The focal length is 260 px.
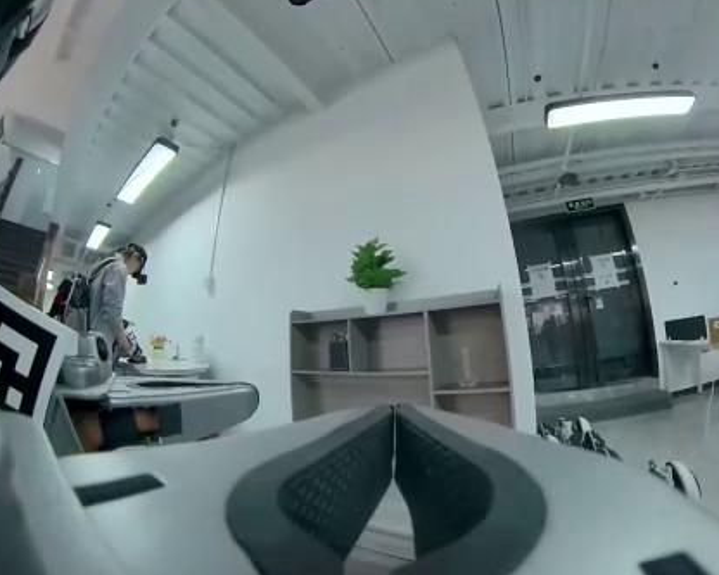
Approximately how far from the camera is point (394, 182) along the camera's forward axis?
1.16 m

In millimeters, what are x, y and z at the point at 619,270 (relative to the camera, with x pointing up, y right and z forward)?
(208, 3334, 2387)

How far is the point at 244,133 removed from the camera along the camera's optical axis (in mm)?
2012

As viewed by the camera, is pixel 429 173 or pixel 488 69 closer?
pixel 429 173

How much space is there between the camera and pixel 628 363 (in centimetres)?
217.6

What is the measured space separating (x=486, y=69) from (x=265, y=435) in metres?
2.20

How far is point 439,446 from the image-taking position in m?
0.08

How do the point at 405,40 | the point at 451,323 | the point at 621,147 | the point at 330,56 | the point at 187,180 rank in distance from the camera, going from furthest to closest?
the point at 187,180, the point at 621,147, the point at 330,56, the point at 405,40, the point at 451,323

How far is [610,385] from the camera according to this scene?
2.21 meters

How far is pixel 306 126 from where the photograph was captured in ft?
5.31

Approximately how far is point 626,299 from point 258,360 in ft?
13.22

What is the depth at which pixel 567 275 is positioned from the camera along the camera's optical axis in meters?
2.76

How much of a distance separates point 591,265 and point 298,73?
150.24 inches

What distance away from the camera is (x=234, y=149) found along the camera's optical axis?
2.12m

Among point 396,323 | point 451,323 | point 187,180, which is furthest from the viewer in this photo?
point 187,180

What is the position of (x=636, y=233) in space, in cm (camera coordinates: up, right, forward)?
(68.7, 352.9, 220.2)

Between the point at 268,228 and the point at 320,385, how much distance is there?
3.213ft

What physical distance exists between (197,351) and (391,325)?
142.2cm

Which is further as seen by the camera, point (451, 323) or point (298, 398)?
point (298, 398)

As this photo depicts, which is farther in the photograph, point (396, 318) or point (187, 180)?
point (187, 180)

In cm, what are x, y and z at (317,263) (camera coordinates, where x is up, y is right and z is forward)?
(12.0, -21.3, 130.9)

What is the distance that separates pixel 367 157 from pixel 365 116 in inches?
12.85

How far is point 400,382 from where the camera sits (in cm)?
98.2
